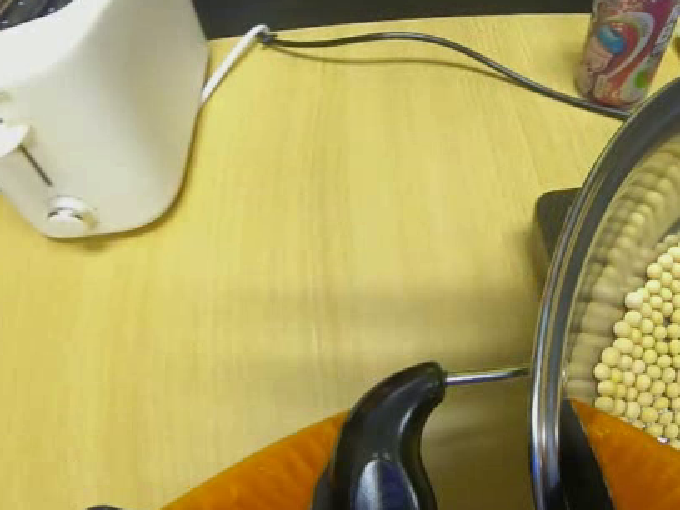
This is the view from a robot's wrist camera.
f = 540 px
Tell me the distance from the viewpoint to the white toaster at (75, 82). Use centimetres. 22.9cm
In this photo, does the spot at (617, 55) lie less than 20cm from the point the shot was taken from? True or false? false
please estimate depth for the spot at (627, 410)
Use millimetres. 147mm
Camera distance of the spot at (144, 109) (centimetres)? 29.8cm
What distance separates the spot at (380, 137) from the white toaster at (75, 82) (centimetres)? 20.3cm
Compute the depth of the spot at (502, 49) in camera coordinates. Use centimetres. 38.8cm
